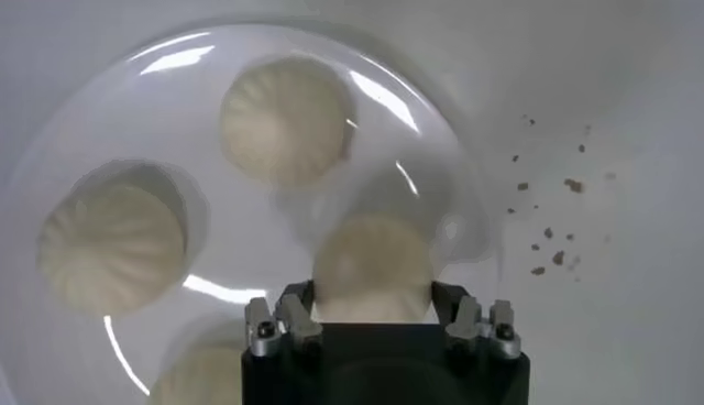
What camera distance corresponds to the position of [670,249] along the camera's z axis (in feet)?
0.91

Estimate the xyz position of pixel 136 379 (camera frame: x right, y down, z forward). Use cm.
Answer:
(-15.0, 12.0, 24.5)

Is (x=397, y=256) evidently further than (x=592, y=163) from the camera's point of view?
No

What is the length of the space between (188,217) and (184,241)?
0.02 m

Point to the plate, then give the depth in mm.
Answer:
(165,50), 231 mm

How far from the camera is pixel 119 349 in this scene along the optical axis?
0.24 m

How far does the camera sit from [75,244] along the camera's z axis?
0.20 meters

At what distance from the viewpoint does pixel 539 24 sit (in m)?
0.28

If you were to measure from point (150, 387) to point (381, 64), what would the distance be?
27.2 cm

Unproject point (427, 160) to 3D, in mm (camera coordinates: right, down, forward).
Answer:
(51, -31, 257)

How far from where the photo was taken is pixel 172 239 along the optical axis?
23.4 centimetres

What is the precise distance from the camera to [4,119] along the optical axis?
24.7cm

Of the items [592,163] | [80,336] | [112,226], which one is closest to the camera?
[112,226]

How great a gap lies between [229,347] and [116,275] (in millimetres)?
83

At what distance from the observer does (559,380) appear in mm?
269

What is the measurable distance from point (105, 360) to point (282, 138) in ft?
0.63

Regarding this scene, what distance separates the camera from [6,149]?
0.25 meters

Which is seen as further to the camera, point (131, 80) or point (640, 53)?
point (640, 53)
